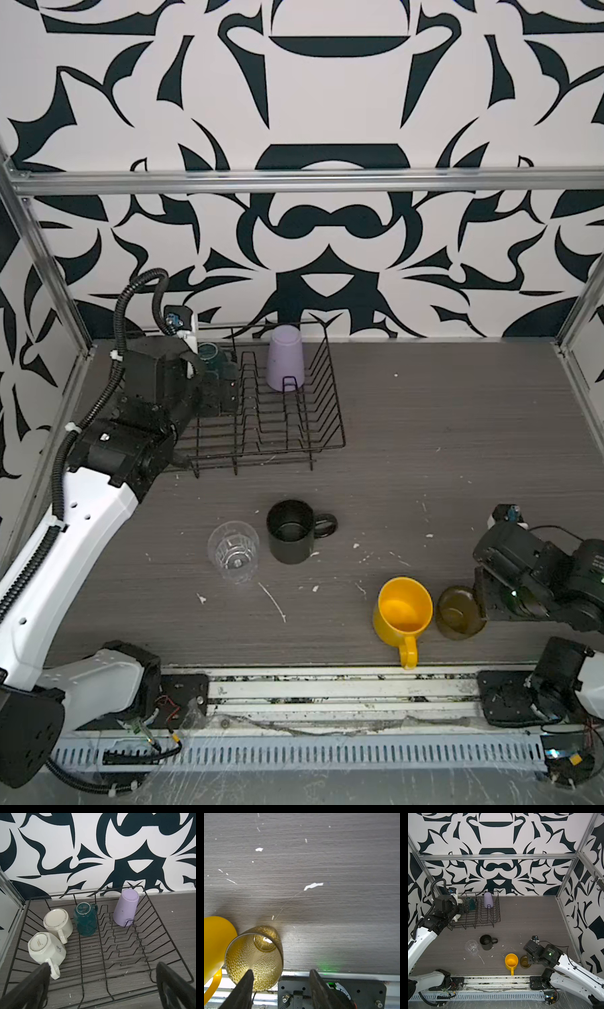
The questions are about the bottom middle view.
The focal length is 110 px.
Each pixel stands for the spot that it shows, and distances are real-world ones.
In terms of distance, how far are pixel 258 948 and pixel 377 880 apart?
0.755 ft

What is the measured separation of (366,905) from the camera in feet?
0.685

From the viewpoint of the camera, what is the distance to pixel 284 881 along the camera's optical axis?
18.8cm

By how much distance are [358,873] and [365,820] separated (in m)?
0.073

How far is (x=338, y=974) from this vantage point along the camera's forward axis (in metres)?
0.222

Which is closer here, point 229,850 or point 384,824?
point 229,850

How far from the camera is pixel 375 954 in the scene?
0.224m

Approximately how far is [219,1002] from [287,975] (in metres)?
0.156

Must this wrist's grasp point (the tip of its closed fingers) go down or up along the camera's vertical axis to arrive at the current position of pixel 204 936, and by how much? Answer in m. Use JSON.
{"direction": "up", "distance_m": 0.021}

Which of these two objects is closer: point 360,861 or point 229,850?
point 229,850

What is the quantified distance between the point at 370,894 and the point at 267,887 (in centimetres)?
17.6

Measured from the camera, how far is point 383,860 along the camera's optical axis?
0.664ft

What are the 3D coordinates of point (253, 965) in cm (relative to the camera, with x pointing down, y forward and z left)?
(7.9, 16.0, 7.6)

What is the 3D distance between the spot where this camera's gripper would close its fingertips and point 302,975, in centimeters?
13.9

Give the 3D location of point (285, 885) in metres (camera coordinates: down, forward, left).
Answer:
(-0.041, 0.189, 0.031)

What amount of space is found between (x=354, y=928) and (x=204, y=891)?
0.907 ft

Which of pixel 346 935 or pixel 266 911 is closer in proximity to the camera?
pixel 266 911

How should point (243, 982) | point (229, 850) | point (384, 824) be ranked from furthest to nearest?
point (384, 824)
point (229, 850)
point (243, 982)

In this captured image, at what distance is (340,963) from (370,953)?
5.5 cm

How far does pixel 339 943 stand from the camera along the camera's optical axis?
21.4 cm

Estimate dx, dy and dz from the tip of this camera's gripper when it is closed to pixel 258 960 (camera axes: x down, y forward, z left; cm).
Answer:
(2.5, 7.9, 6.2)

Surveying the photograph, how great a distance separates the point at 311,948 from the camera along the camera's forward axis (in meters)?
0.209

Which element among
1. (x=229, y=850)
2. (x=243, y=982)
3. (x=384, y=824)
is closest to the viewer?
(x=243, y=982)

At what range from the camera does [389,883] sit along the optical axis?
0.208 metres

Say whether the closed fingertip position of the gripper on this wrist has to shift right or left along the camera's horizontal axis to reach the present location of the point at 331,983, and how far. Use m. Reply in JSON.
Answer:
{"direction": "right", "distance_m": 0.031}

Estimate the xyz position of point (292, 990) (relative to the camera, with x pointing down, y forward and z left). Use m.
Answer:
(0.144, 0.210, 0.020)

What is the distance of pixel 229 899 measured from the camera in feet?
0.589
